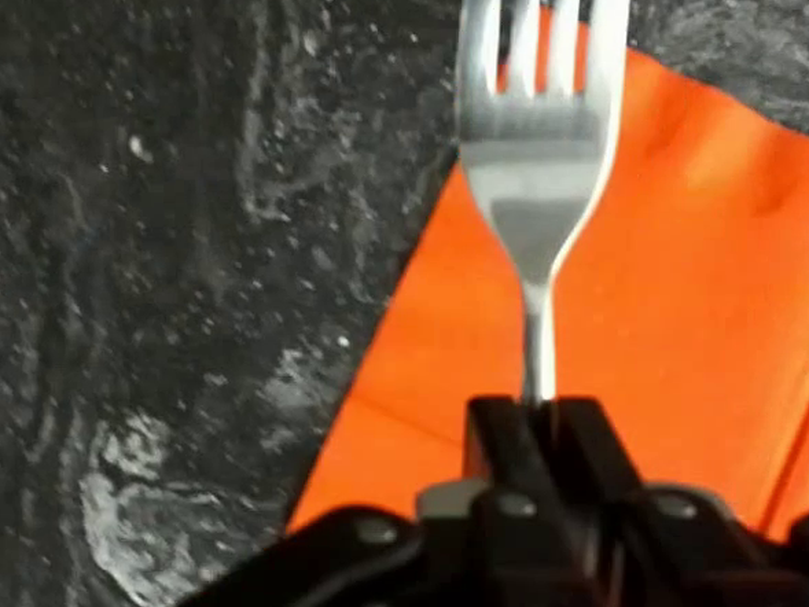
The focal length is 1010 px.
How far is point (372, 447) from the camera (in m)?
0.28
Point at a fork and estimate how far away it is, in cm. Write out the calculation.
Position in the image: (537, 136)
Edge pixels: (456, 124), (617, 138)
Size in the image = sqrt((617 - 456)^2 + (138 - 124)^2) = 162 px
Real size: about 2.7 cm
Distance from the camera = focal length * real size / size in the image = 1010 * 2.7 / 162 = 16.8 cm
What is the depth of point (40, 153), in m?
0.28
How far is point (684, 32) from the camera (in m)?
0.29
